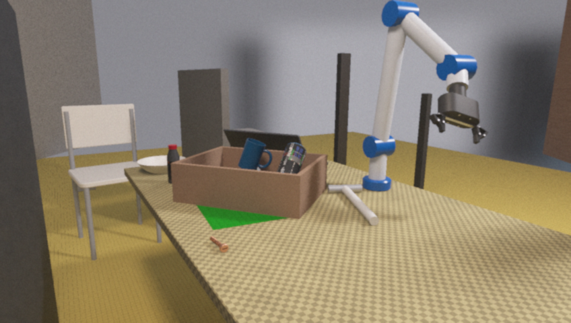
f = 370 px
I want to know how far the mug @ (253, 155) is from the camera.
4.0 feet
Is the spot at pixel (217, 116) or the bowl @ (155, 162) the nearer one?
the bowl @ (155, 162)
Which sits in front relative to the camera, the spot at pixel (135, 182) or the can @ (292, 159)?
the can @ (292, 159)
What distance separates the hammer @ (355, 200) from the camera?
3.6 feet
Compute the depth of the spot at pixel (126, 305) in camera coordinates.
5.7 feet
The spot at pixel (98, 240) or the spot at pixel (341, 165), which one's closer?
the spot at pixel (341, 165)
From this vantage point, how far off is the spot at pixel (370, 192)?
4.1 feet
